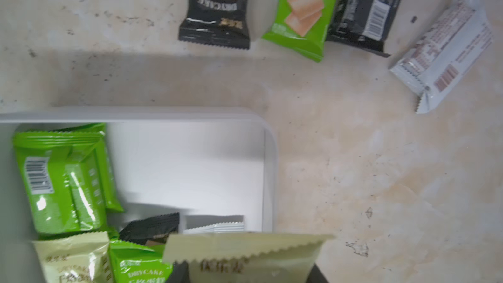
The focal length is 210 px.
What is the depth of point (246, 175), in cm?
19.3
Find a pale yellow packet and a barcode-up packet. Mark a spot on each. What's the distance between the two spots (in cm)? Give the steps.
Pale yellow packet: pixel (74, 258), depth ≈ 16.0 cm
Barcode-up packet: pixel (432, 66), depth ≈ 17.8 cm
Difference across the image ≈ 31.5 cm
Depth difference = 17.8 - 16.0 = 1.8 cm
Total distance = √(difference across the image² + depth difference²) = √(31.5² + 1.8²) = 31.6 cm
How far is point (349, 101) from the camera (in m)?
0.191
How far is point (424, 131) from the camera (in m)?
0.203
